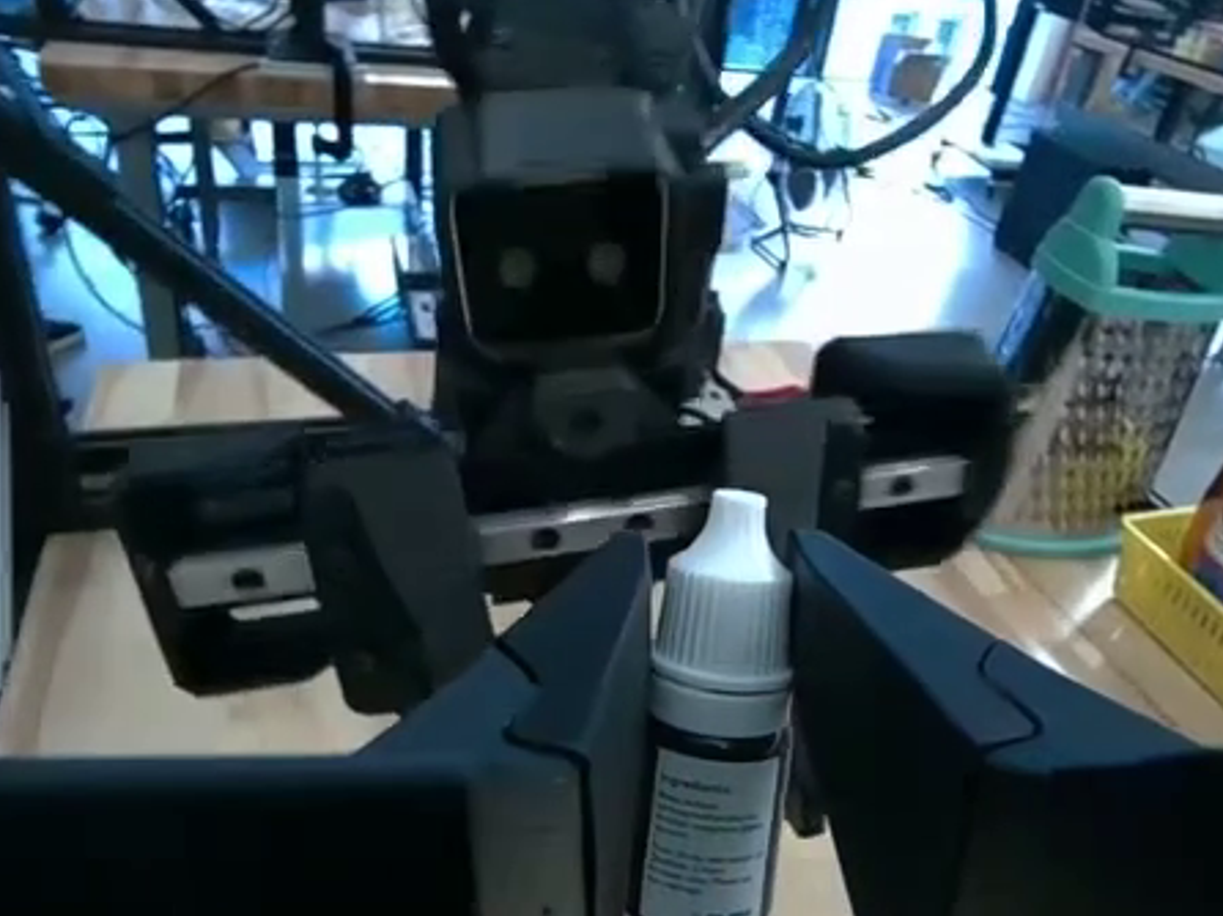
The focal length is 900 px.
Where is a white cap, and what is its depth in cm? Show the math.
Pixel: (725, 599)
Endpoints: (719, 733), (725, 489)
Size in the image = sqrt((725 - 719)^2 + (733 - 489)^2) = 244 px
Physical size ≈ 2.7 cm
Depth = focal length * physical size / size in the image = 900 * 2.7 / 244 = 10.0 cm
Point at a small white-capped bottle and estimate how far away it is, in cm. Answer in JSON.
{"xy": [719, 667], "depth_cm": 9.6}
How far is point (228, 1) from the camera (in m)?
1.44
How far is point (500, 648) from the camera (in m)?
0.07
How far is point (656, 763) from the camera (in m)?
0.10
